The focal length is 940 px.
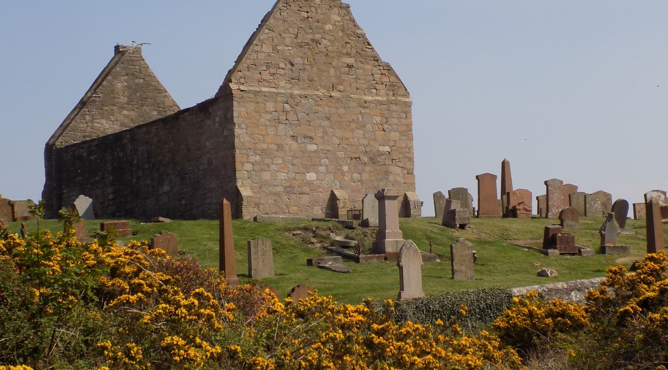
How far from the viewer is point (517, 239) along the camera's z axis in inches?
948

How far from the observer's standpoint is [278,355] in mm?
8672

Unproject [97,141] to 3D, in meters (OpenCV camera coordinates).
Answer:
(-7.85, -1.43, 31.24)

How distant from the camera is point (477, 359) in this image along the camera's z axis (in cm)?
918

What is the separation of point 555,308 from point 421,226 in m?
12.1

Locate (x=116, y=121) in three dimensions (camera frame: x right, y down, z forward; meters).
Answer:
(-7.84, -2.27, 33.88)

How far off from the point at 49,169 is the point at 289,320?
82.9ft

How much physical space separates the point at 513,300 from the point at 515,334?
2.22 ft

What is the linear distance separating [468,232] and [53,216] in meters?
15.6

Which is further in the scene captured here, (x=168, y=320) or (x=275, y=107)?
(x=275, y=107)

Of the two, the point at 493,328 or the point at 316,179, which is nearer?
the point at 493,328

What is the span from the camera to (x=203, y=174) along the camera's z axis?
26.8m

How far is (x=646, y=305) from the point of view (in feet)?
37.8

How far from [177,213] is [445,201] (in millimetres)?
7844

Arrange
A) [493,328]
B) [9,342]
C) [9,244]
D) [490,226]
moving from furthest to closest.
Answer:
1. [490,226]
2. [493,328]
3. [9,244]
4. [9,342]

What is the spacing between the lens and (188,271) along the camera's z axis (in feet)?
36.6

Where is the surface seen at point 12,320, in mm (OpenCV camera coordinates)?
(-2802, 1178, 8184)

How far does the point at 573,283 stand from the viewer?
14.6 m

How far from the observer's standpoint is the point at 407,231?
2310 centimetres

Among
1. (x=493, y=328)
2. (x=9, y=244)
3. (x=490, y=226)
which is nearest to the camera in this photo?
(x=9, y=244)

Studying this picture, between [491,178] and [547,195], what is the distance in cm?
304

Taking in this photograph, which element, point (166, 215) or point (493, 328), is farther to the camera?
point (166, 215)

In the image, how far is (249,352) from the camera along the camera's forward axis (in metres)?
8.75
